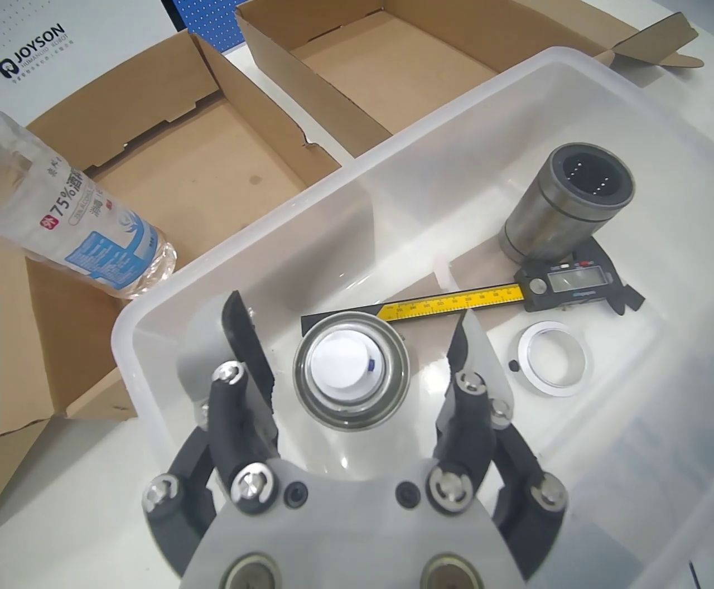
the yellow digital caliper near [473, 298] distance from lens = 19.0 cm
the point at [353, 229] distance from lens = 16.1 cm
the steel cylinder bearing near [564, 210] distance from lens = 14.8 cm
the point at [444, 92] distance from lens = 27.8 cm
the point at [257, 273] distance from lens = 13.6 cm
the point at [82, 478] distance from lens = 18.2 cm
